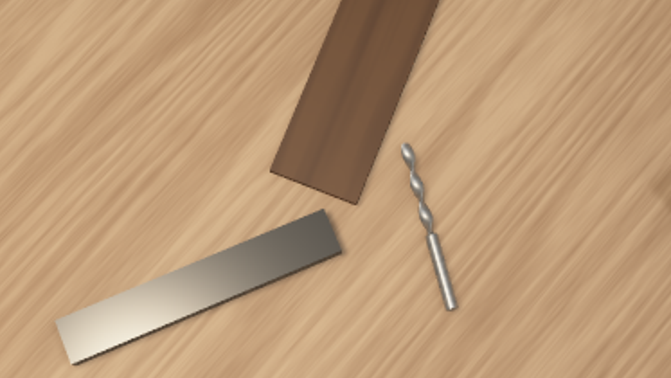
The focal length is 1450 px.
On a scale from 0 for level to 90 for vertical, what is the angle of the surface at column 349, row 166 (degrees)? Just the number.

0

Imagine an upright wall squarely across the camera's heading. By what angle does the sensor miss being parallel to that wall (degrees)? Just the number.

78

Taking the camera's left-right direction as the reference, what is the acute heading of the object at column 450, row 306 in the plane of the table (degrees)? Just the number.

75

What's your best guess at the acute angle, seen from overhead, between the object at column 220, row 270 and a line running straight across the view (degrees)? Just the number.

23

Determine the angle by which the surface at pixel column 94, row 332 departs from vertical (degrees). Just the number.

90

